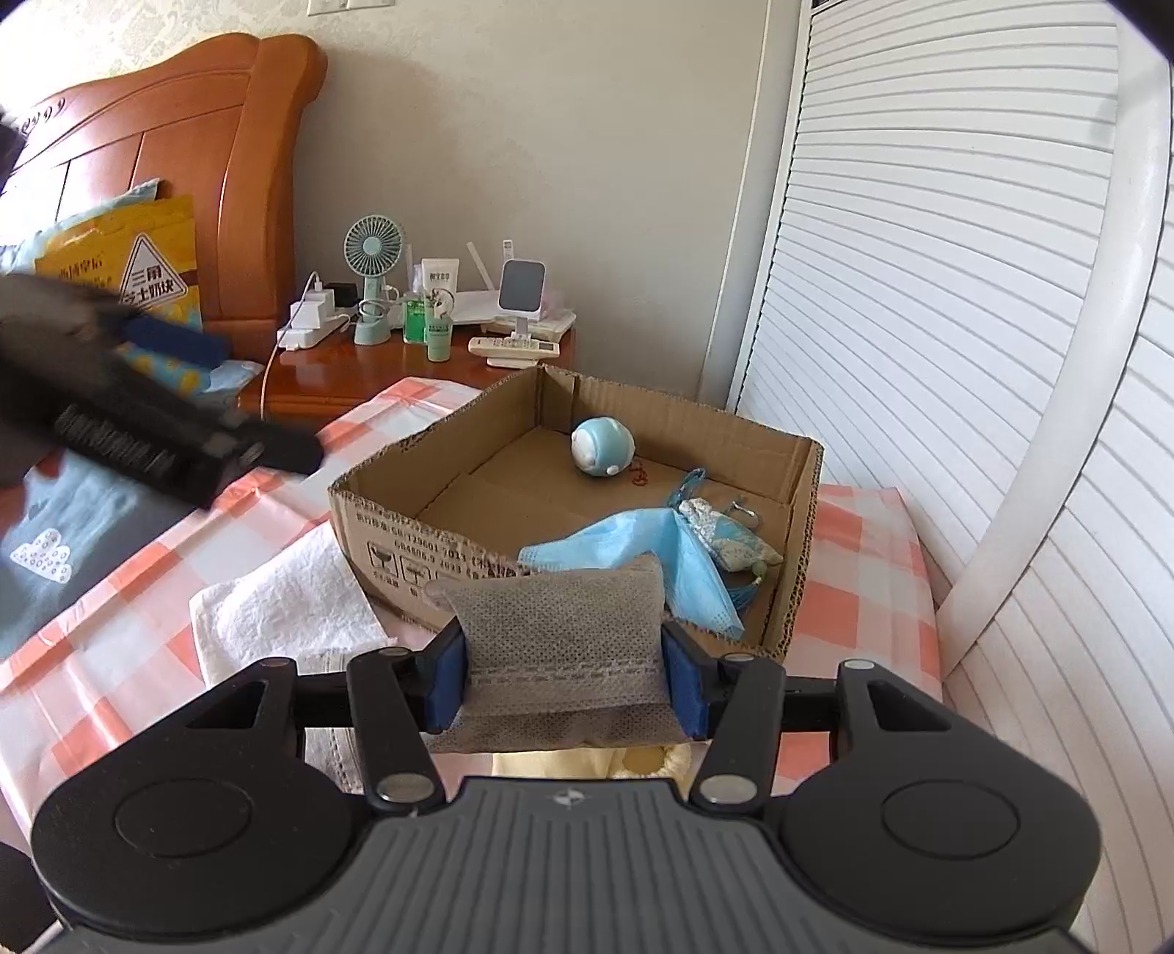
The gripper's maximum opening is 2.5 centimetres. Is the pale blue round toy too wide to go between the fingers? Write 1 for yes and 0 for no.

1

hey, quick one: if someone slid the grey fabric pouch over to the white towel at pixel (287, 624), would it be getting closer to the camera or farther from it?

farther

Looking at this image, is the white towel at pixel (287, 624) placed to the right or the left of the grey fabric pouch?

left

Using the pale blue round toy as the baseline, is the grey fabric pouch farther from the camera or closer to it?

closer

